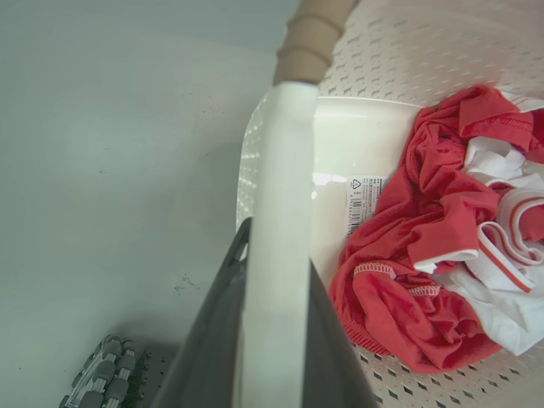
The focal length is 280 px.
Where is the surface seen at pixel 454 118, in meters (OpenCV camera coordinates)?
(0.135, -0.064, 0.208)

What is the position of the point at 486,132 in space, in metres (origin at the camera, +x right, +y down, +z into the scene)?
(0.148, -0.049, 0.192)

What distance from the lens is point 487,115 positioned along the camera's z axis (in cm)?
18.8

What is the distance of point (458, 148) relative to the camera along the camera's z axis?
0.207 metres

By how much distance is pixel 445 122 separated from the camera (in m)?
0.210

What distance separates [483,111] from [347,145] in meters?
0.092

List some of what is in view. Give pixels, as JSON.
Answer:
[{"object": "white handle", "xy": [281, 158]}]

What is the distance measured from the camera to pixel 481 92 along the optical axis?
19.6 centimetres

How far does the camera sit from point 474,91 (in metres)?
0.200

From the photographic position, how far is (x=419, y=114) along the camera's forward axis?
0.221 meters

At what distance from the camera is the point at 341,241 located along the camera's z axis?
8.95 inches

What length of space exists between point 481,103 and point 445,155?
0.040 metres

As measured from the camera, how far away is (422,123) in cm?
21.9
